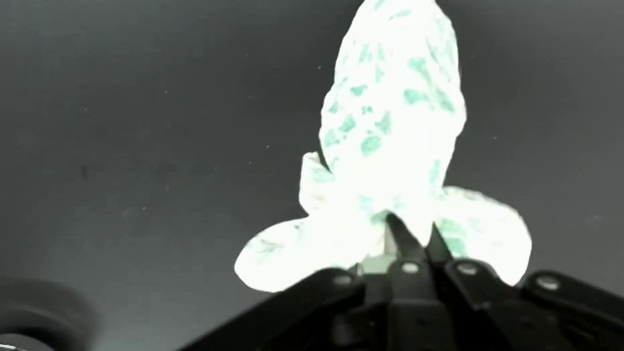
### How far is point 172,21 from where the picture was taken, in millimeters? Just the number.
339

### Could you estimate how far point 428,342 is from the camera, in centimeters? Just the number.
9.0

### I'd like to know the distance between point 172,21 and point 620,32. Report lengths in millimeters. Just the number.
295

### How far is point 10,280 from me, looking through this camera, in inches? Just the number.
18.1

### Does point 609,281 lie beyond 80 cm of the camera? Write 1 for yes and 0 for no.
0

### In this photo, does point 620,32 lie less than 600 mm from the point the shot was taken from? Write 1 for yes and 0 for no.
1

